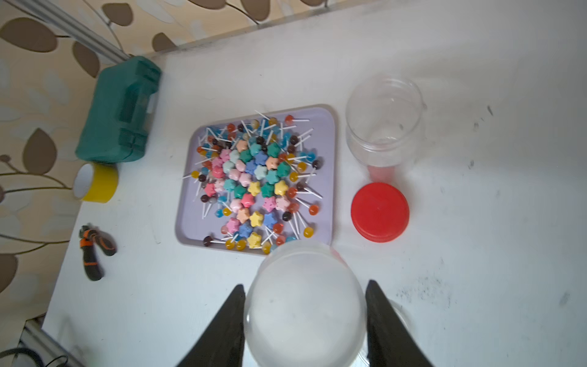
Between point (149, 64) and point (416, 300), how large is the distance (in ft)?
2.33

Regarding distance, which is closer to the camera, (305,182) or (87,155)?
(305,182)

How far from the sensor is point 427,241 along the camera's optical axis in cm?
25.0

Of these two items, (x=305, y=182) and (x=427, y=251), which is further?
(x=305, y=182)

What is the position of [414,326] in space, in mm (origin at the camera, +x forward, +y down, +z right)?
(237, 158, 134)

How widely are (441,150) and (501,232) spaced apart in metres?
0.11

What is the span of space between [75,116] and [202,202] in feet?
1.73

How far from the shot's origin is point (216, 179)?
0.39 m

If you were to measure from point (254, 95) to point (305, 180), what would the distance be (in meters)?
0.20

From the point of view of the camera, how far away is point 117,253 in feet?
1.51

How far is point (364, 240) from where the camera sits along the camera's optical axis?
0.906ft

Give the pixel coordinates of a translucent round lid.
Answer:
(304, 310)

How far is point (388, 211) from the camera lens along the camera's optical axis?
0.24m

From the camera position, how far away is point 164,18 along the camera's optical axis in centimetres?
46.2

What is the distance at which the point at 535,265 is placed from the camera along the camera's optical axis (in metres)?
0.21

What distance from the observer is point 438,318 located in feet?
0.75

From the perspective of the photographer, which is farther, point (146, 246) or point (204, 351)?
point (146, 246)

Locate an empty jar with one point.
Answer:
(384, 124)

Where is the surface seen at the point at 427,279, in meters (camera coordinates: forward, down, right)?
(0.242, 0.109, 0.152)
